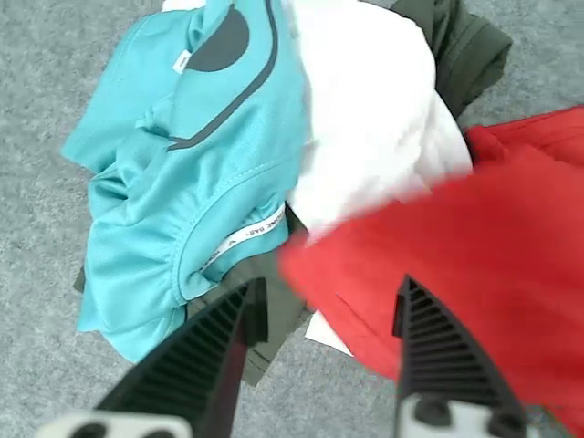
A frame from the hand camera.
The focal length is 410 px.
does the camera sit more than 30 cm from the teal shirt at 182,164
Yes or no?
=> No.
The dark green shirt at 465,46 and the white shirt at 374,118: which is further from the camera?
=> I think the dark green shirt.
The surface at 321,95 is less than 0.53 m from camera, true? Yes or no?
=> Yes.
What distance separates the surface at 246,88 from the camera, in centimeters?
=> The surface at 246,88 sits about 19.8 cm away.
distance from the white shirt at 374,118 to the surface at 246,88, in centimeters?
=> The distance is about 6.6 cm.
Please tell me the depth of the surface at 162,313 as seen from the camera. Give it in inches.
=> It's roughly 9.8 in from the lens.
